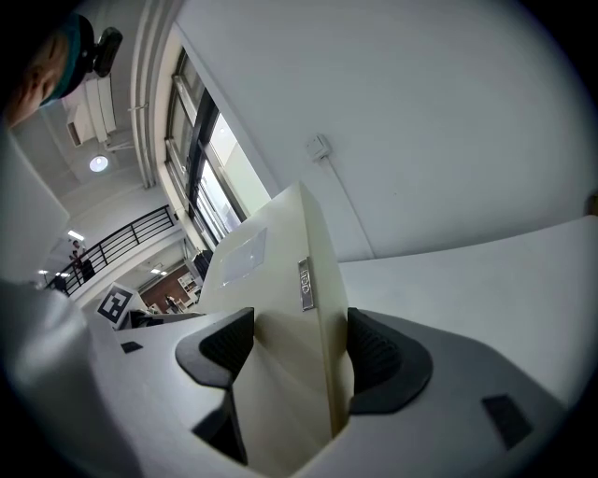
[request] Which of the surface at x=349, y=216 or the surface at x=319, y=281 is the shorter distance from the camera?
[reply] surface at x=319, y=281
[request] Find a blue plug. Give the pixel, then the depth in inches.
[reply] not in view
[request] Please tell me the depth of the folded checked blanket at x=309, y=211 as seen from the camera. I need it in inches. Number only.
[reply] folded checked blanket not visible
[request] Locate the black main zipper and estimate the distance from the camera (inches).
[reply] not in this picture
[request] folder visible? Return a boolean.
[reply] true
